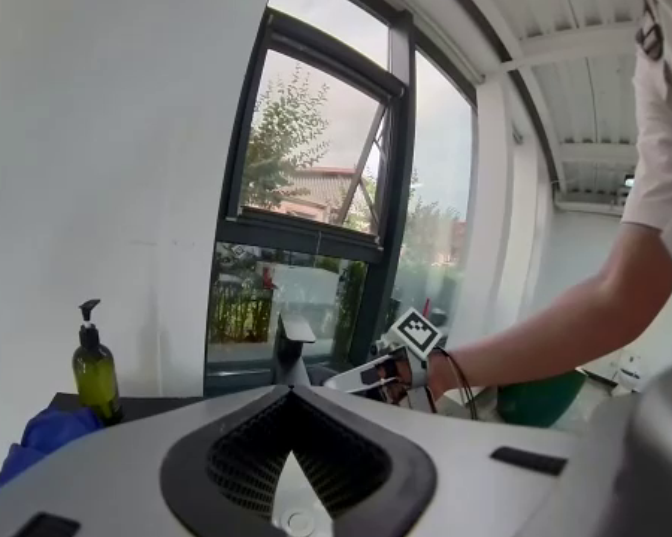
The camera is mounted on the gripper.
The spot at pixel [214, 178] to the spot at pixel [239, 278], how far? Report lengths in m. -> Around 0.512 metres, point to point.
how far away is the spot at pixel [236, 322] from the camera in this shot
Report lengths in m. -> About 0.853 metres from the camera.
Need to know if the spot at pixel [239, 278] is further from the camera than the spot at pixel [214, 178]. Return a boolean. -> True
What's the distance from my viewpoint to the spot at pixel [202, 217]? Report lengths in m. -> The camera is 0.372 metres from the spot at pixel [202, 217].
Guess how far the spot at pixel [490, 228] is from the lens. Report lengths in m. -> Close to 1.407 metres.
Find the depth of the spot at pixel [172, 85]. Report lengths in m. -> The spot at pixel [172, 85] sits about 0.288 metres away.
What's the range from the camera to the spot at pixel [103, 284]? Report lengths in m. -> About 0.273 metres.
